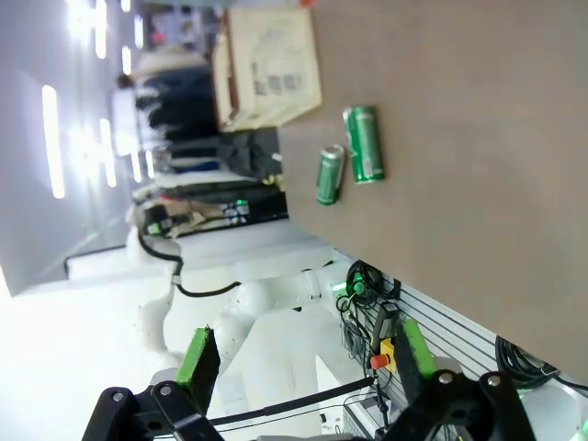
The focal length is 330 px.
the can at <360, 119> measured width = 2 inches.
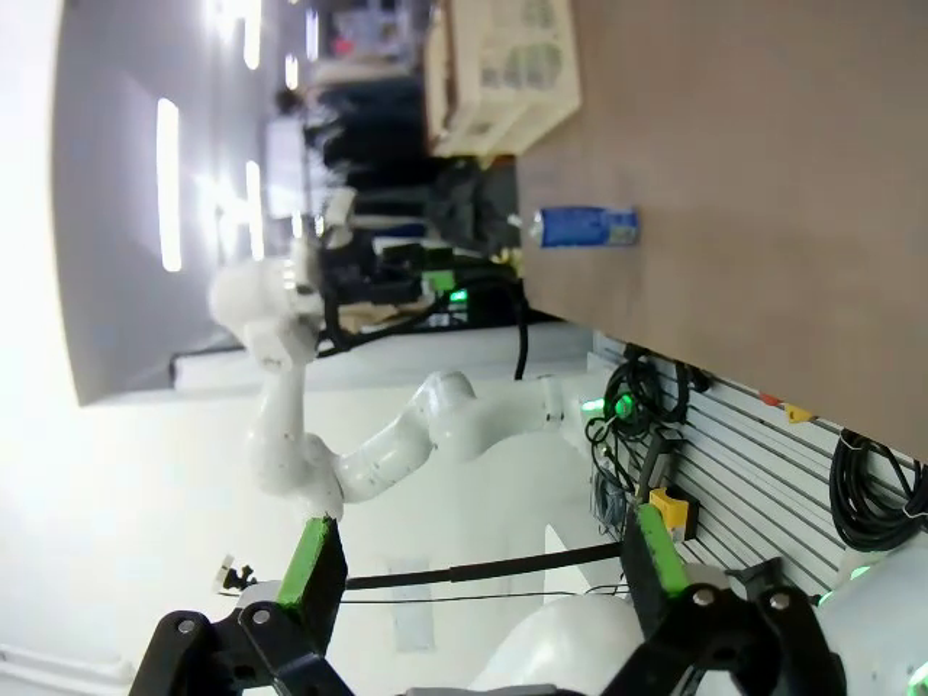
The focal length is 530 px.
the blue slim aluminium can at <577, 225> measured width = 2 inches.
